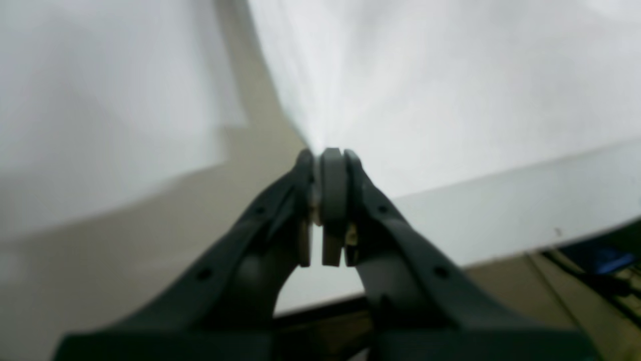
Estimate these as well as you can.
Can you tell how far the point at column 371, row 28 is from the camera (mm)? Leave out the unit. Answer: 127
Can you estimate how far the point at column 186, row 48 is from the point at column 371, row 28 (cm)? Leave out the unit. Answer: 8.6
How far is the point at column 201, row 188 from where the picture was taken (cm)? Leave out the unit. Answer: 14.6
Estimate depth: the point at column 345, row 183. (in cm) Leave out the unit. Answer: 9.9
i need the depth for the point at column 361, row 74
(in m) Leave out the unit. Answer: 0.131
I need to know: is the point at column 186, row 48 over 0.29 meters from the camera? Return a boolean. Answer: false
